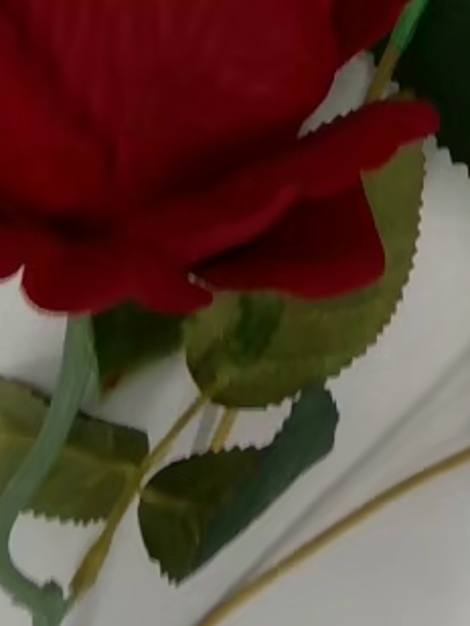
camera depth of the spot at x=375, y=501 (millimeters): 221
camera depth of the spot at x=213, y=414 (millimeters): 194
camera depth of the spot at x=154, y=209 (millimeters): 95
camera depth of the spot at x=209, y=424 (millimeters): 195
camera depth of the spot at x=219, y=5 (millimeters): 82
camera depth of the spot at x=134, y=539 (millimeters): 206
